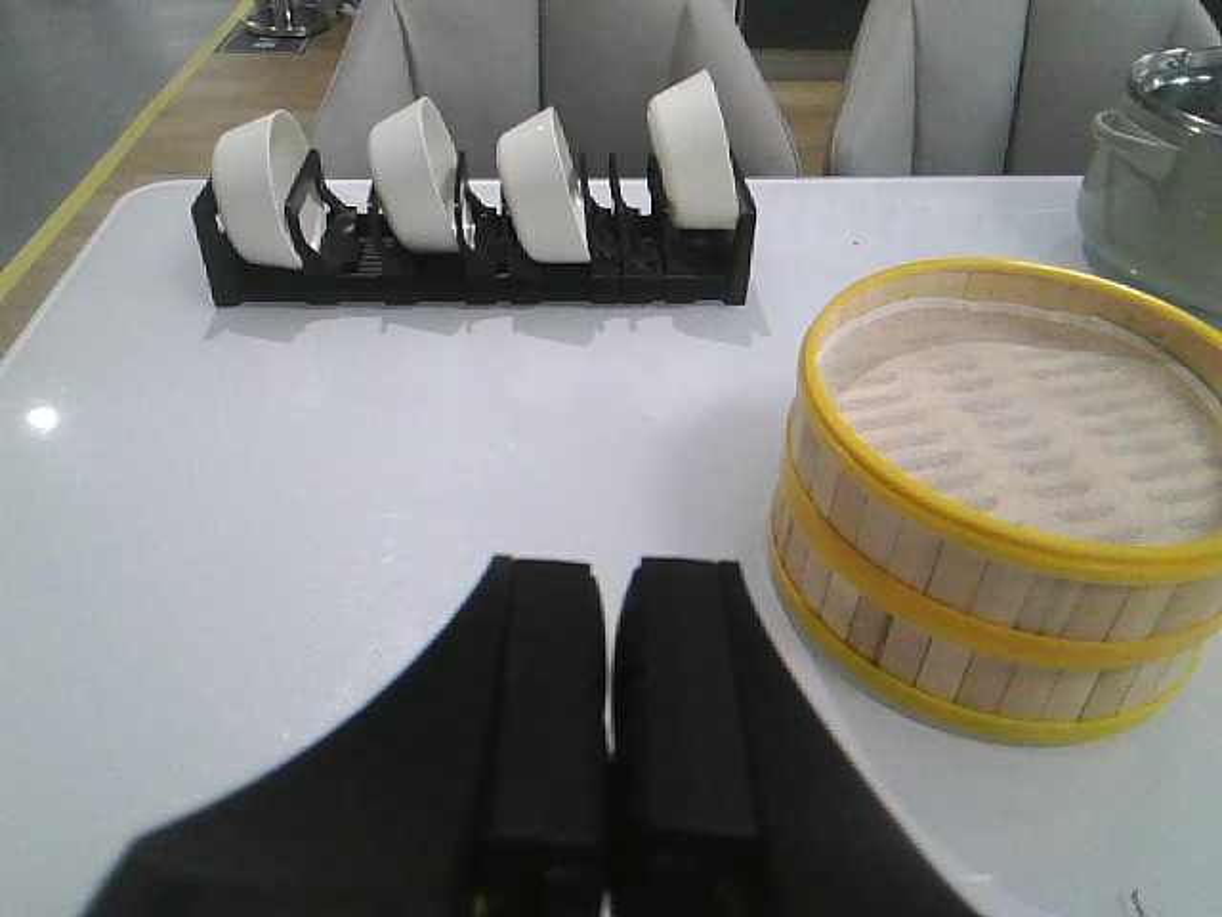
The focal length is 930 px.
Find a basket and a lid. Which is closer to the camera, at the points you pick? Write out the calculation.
Basket: pixel (1083, 405), depth: about 47.9 cm
Lid: pixel (1177, 85), depth: about 75.4 cm
Comparison: 47.9 < 75.4
Answer: basket
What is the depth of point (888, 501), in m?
0.391
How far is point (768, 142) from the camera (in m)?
0.939
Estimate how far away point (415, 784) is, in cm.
7.2
